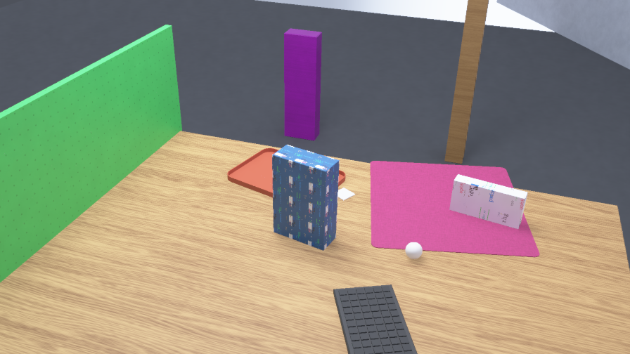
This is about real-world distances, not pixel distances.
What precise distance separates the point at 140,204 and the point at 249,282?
44.4cm

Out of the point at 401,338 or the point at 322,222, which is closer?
the point at 401,338

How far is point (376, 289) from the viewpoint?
52.21 inches

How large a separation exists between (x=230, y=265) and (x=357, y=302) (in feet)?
1.035

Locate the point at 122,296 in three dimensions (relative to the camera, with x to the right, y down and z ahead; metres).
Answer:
(-0.413, 0.256, 1.316)

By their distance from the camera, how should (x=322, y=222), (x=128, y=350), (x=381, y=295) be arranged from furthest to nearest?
(x=322, y=222) → (x=381, y=295) → (x=128, y=350)

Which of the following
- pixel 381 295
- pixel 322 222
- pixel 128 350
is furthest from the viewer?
pixel 322 222

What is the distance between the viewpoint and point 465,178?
1.592m

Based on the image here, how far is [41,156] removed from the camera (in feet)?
4.600

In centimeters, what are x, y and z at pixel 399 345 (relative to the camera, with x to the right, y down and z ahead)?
(16.4, 32.6, 118.6)

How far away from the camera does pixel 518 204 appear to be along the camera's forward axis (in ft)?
5.005

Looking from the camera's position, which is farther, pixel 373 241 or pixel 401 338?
pixel 373 241

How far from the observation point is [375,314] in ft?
4.128

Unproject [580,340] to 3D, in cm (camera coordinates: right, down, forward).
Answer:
(53.3, 32.8, 123.0)

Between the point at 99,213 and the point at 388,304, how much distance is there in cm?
79.3

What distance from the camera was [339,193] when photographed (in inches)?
66.51

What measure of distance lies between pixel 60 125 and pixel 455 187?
0.987 meters

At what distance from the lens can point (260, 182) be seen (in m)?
1.731

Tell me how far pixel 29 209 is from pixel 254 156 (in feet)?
2.186

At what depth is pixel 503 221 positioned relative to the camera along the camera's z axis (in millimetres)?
1566

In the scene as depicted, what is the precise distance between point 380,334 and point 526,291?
37.1 cm

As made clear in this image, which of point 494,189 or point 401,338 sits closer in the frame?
point 401,338

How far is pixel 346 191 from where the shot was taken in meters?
1.700
